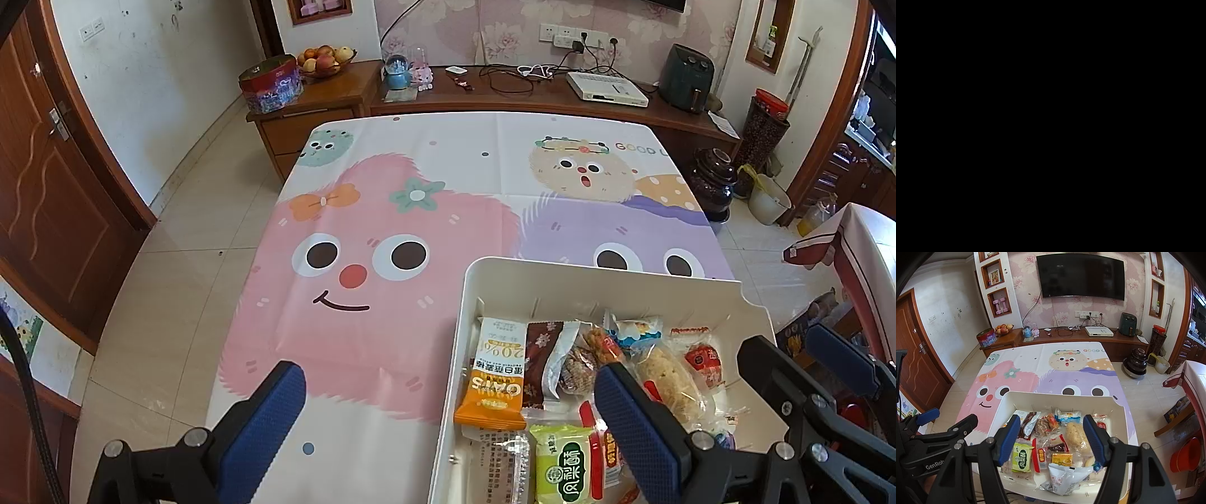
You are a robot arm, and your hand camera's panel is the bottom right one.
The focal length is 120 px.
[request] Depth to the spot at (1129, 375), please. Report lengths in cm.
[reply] Approx. 128.3 cm
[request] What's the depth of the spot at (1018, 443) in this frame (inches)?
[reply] Approx. 9.6 in
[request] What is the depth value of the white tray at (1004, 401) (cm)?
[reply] Approx. 31.1 cm
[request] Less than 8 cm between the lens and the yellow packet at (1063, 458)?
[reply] No
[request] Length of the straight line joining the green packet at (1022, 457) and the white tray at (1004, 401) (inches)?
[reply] Approx. 6.3 in
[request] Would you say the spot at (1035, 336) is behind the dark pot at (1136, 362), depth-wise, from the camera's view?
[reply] Yes
